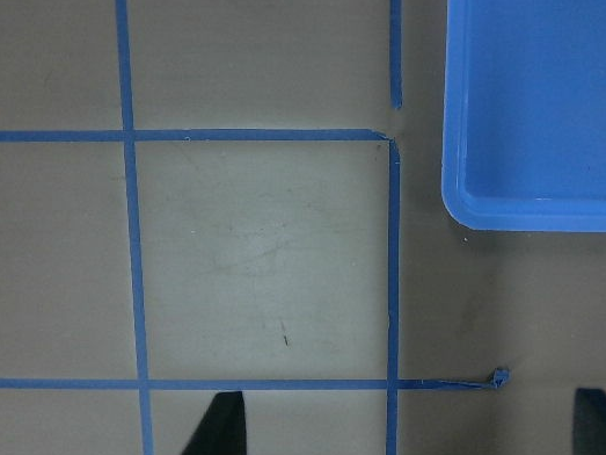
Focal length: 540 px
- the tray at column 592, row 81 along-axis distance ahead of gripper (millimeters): 331
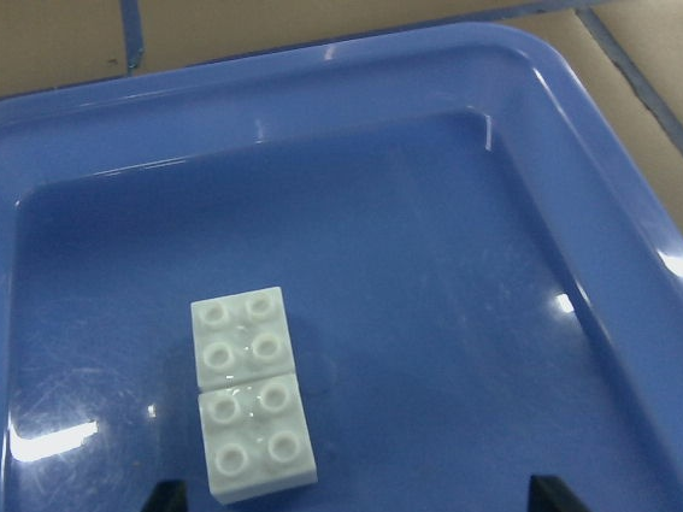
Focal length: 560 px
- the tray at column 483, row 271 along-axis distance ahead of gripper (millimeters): 71
